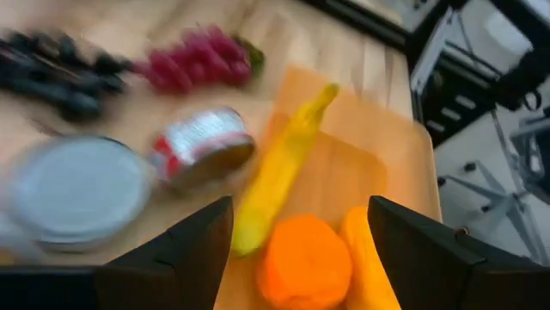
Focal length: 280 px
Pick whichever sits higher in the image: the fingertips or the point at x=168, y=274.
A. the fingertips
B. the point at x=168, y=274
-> A.
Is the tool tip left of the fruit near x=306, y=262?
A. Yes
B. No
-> A.
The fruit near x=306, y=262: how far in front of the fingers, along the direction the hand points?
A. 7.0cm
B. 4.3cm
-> A.
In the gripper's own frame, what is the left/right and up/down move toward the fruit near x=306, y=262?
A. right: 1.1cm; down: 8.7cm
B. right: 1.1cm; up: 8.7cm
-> A.
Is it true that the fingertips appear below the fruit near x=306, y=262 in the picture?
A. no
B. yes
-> A.
